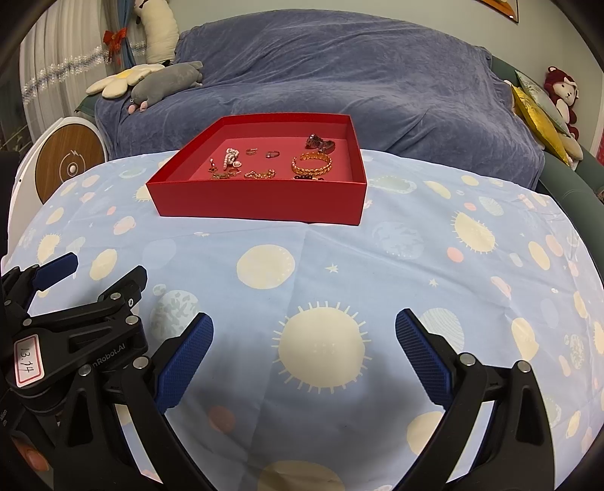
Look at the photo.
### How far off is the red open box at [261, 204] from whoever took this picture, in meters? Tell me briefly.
In camera coordinates, the red open box at [261, 204] has a depth of 0.226m.

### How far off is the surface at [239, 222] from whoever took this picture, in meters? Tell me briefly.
In camera coordinates, the surface at [239, 222] has a depth of 0.240m.

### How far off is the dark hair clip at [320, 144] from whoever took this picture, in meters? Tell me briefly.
In camera coordinates, the dark hair clip at [320, 144] has a depth of 0.360m.

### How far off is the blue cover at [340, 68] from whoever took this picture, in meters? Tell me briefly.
In camera coordinates, the blue cover at [340, 68] has a depth of 0.874m.

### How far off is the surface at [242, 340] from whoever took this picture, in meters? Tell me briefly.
In camera coordinates, the surface at [242, 340] has a depth of 0.155m.

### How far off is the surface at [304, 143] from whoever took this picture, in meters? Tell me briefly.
In camera coordinates, the surface at [304, 143] has a depth of 0.377m.

